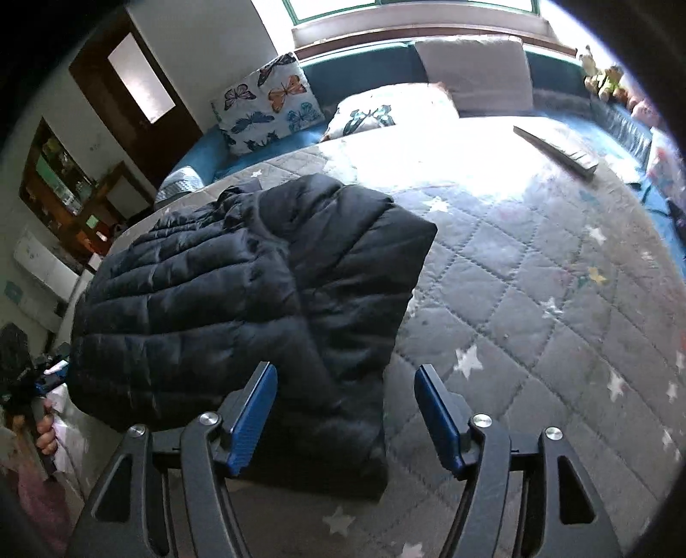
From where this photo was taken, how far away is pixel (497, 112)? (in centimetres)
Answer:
92.4 centimetres
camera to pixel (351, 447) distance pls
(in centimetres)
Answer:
11.8 centimetres
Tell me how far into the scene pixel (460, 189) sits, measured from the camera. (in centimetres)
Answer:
25.8 centimetres
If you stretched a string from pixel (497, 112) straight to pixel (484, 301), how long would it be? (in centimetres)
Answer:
137.8 centimetres
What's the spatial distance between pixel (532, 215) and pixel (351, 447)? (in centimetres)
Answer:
27.1 centimetres
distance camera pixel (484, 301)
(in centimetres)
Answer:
18.5 centimetres
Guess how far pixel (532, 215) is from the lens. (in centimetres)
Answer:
21.4 centimetres
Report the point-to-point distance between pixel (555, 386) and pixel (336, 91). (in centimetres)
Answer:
160.3 centimetres
